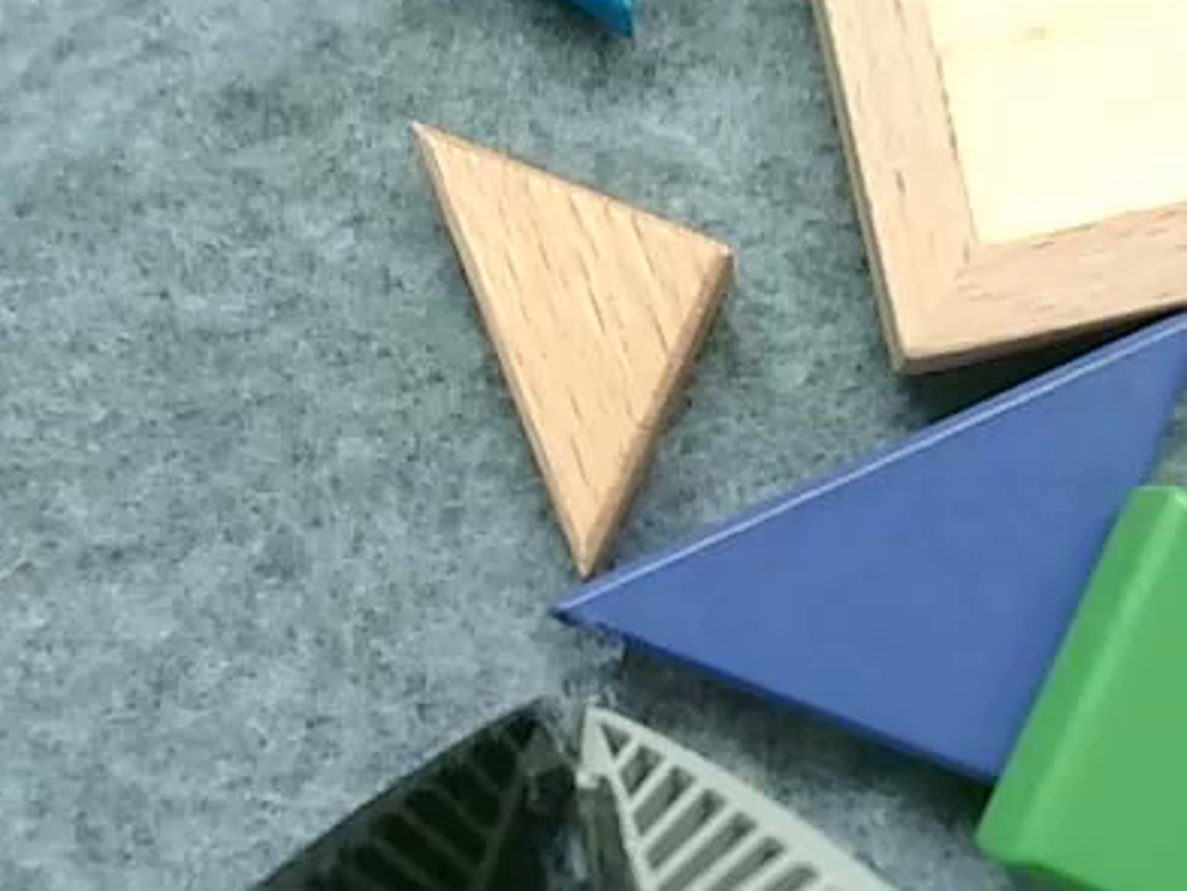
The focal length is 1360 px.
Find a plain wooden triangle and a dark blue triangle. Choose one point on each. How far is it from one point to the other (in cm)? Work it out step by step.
Plain wooden triangle: pixel (584, 333), depth ≈ 13.2 cm
Dark blue triangle: pixel (937, 563), depth ≈ 12.6 cm
Difference across the image ≈ 4.0 cm
Depth difference = 13.2 - 12.6 = 0.6 cm
Straight-line distance = √(difference across the image² + depth difference²) = √(4.0² + 0.6²) = 4.0 cm
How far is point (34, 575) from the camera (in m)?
0.143
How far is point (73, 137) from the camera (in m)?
0.146
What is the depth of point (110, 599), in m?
0.142
